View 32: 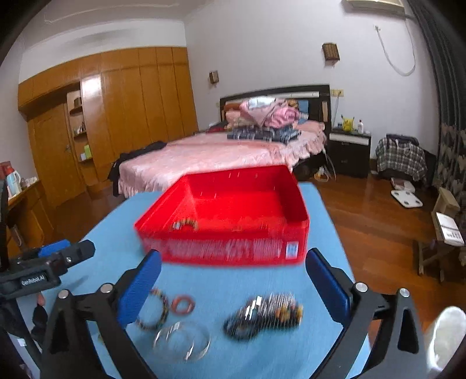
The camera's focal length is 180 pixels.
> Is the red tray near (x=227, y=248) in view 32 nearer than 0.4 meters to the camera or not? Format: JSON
{"estimate": true}
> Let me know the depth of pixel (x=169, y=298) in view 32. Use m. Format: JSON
{"estimate_m": 0.19}
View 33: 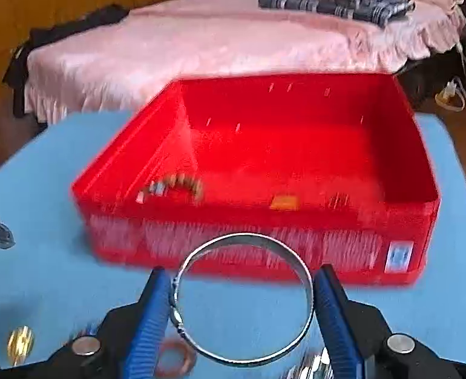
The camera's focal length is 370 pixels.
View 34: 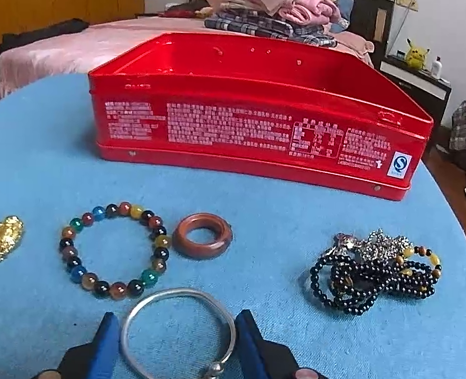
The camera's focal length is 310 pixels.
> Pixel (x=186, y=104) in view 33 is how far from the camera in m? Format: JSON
{"estimate_m": 0.42}
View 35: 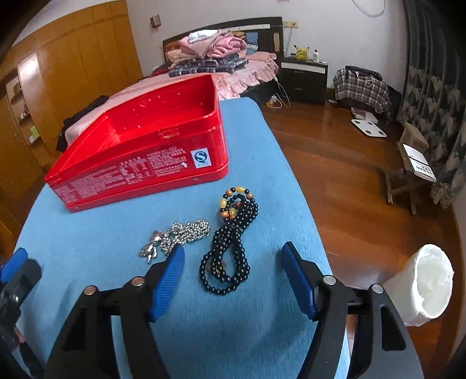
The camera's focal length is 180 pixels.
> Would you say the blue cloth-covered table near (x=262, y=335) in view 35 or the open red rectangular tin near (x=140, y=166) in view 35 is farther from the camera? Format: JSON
{"estimate": "open red rectangular tin"}
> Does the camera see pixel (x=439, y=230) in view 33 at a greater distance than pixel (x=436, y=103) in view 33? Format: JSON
{"estimate": false}
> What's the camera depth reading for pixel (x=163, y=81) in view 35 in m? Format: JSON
{"estimate_m": 1.08}
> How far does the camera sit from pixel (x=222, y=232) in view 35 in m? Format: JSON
{"estimate_m": 0.13}
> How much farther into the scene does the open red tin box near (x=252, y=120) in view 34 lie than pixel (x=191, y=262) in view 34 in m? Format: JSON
{"estimate_m": 0.04}
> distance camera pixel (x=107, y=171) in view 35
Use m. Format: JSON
{"estimate_m": 0.14}
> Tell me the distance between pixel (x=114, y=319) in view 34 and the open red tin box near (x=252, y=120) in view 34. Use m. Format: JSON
{"estimate_m": 0.14}
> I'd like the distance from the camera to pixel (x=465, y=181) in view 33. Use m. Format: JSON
{"estimate_m": 0.30}
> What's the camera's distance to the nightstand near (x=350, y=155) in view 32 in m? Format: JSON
{"estimate_m": 1.52}
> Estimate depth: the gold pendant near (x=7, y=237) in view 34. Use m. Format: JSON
{"estimate_m": 0.13}
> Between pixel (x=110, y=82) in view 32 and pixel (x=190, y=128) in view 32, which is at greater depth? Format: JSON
{"estimate": "pixel (x=190, y=128) in view 32"}
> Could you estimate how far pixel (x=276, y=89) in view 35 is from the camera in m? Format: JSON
{"estimate_m": 1.55}
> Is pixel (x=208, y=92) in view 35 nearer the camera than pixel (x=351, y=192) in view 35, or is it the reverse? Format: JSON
{"estimate": "pixel (x=208, y=92) in view 35"}
